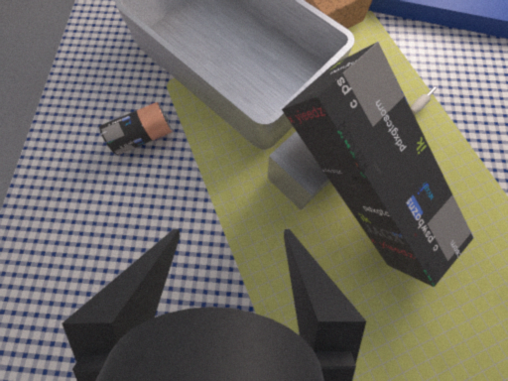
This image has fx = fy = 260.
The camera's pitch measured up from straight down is 16 degrees.
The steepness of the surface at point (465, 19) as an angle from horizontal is 89 degrees.
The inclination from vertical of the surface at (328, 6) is 89 degrees.
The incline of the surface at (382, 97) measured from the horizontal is 32 degrees.
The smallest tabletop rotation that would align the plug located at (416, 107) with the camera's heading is 49 degrees.
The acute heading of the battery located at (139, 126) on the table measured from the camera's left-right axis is 26 degrees.
